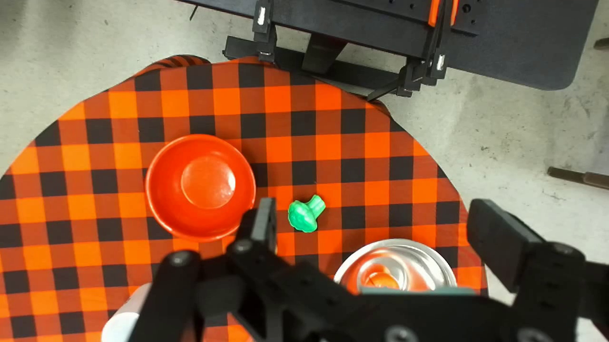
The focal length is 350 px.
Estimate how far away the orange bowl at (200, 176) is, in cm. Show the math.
Real size ≈ 16.0 cm
Edge pixels: (168, 230), (230, 145)
Size in the image = √((230 - 168)² + (230 - 145)²) = 105 px
Distance from the camera = focal length × real size / size in the image = 350 × 16.0 / 105 = 53.3 cm
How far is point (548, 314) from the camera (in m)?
0.08
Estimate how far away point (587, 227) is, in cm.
137.1
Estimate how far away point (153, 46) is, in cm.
117.4
